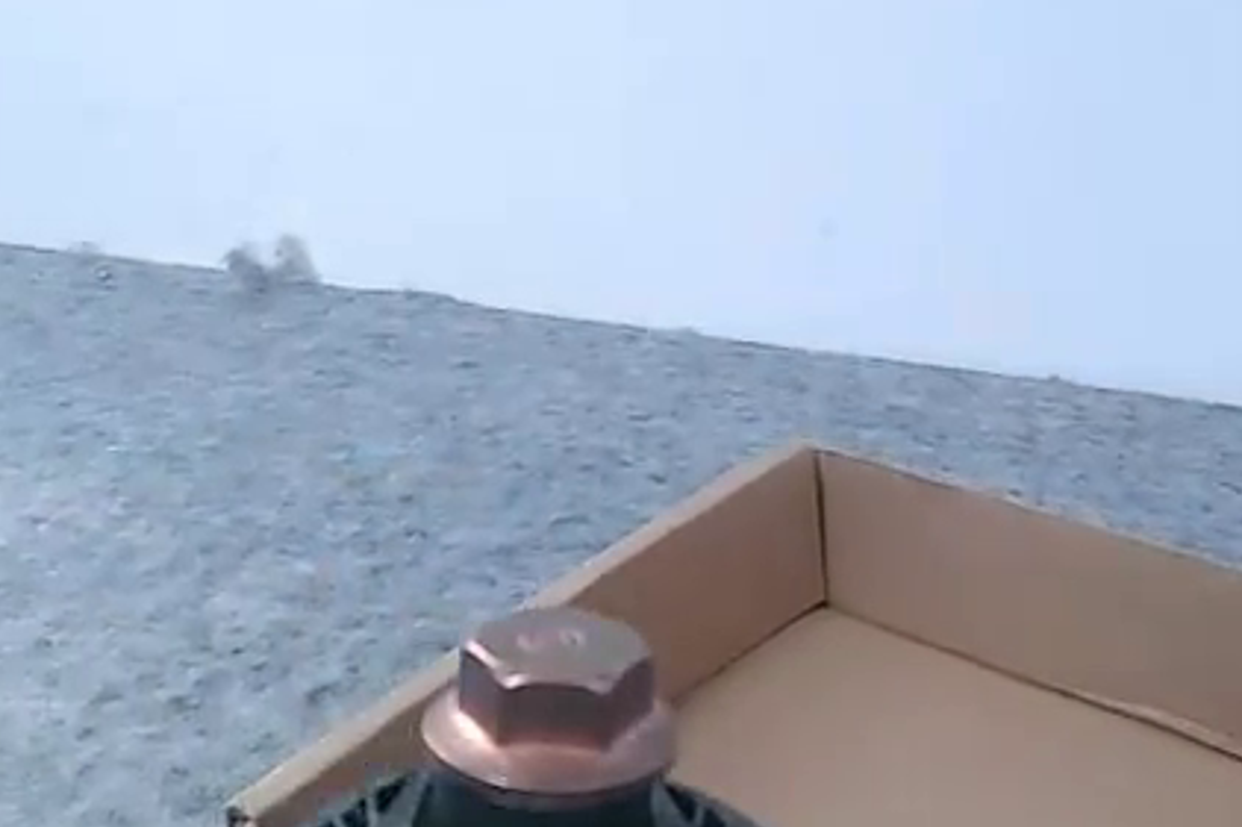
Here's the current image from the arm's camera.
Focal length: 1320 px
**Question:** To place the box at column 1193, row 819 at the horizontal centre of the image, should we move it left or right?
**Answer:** left

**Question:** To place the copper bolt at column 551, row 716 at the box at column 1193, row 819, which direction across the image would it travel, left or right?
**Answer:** right

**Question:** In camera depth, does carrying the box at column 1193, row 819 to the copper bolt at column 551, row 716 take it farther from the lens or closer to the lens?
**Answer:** closer

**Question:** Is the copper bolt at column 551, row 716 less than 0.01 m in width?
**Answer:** No

